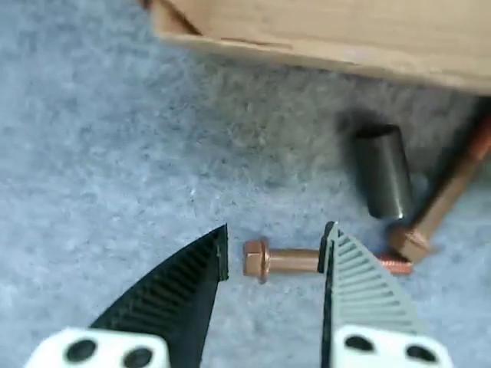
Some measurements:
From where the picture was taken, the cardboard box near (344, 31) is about 12 cm away.
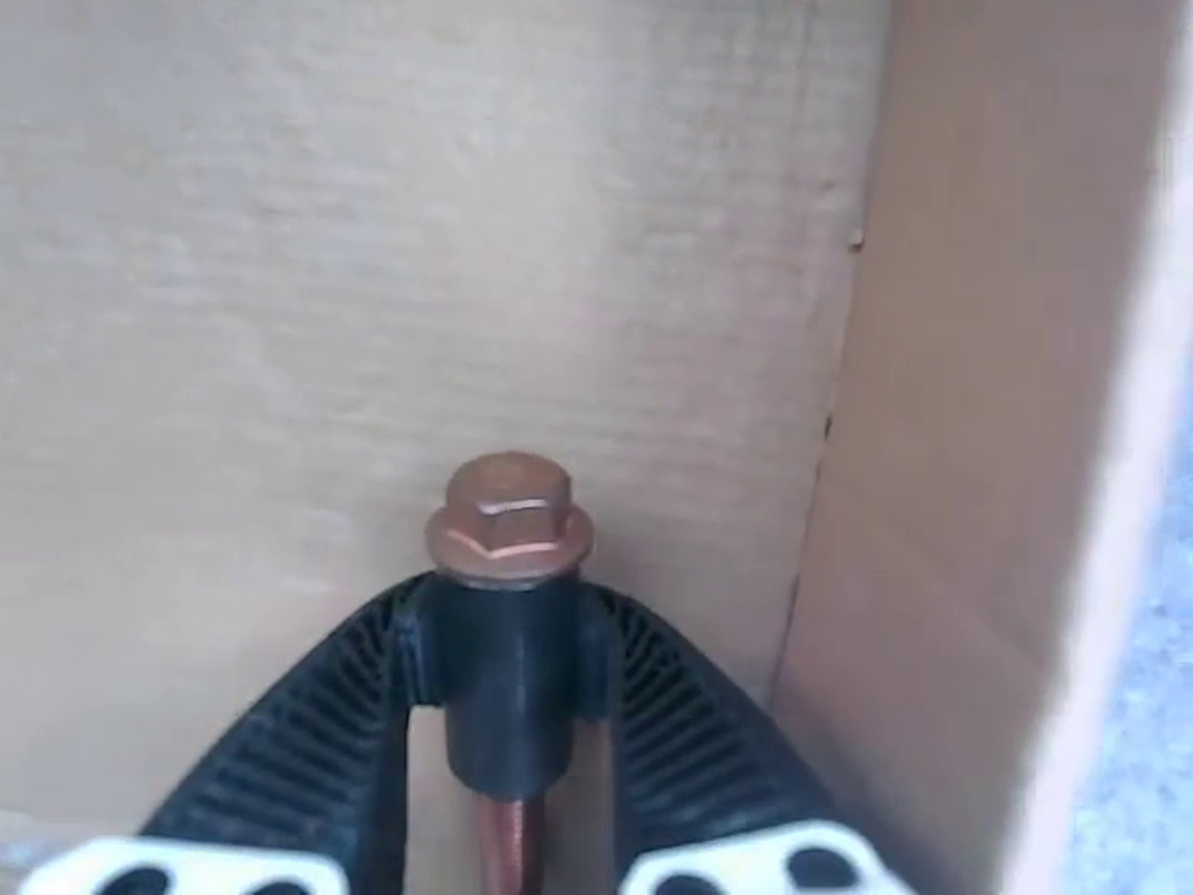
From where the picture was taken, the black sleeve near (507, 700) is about 11 cm away.
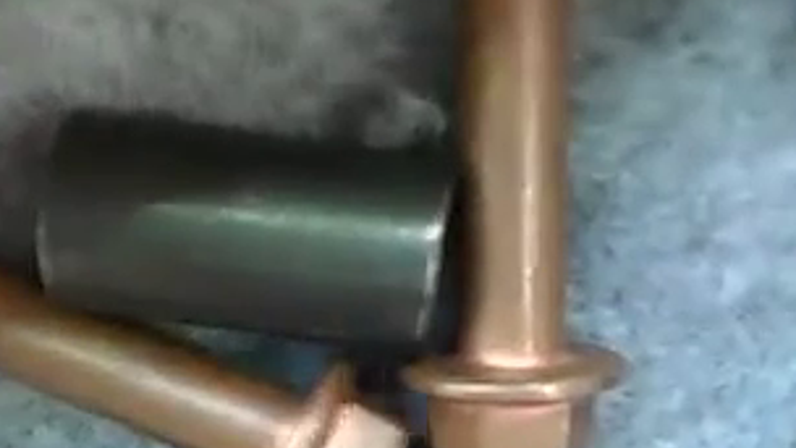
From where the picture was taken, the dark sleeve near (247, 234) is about 9 cm away.
